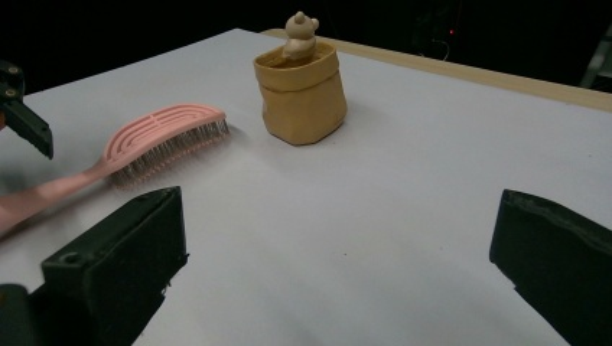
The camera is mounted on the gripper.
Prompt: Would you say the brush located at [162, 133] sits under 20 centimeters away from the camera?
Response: no

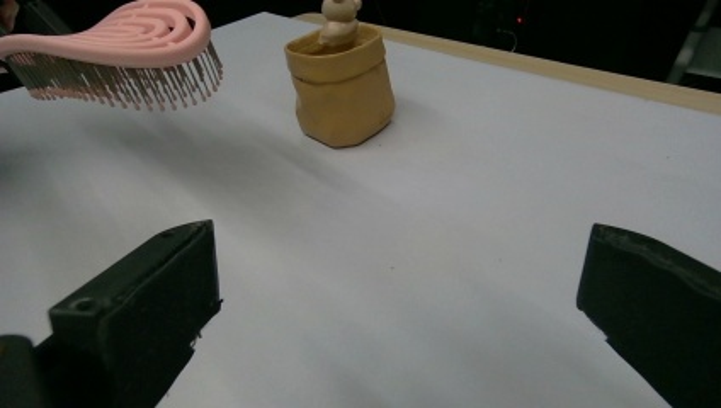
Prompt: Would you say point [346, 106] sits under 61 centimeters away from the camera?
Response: yes

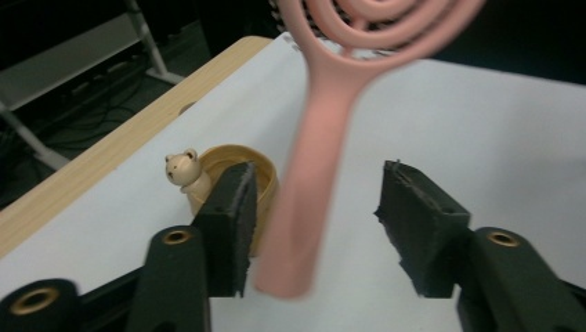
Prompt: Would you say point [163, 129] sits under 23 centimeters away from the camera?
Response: no

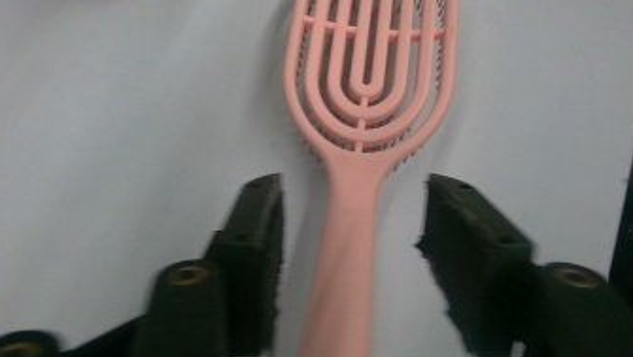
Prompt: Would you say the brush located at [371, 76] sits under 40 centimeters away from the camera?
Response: yes

